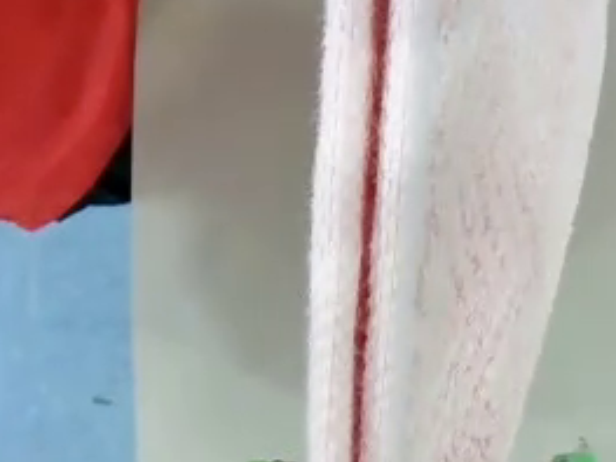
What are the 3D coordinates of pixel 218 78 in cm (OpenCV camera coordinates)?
(-6.0, -10.1, 56.0)

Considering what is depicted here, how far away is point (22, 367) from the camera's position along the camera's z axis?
1835 millimetres

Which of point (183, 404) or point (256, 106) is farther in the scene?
point (183, 404)

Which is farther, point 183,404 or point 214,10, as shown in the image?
point 183,404

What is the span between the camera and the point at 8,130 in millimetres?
527

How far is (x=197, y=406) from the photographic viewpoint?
1.974ft

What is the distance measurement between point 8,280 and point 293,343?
1.417 metres

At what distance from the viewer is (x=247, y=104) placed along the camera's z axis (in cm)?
55.5

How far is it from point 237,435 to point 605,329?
0.876 feet

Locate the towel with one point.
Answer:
[453, 167]

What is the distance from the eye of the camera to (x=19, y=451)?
6.171ft

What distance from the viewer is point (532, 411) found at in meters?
0.506

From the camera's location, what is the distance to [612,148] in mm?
467

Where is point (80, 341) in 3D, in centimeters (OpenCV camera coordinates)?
(-48.5, 22.7, 175.2)

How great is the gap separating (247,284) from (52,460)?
4.798 ft

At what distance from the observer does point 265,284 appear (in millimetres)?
566

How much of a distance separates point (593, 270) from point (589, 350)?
4.9 cm
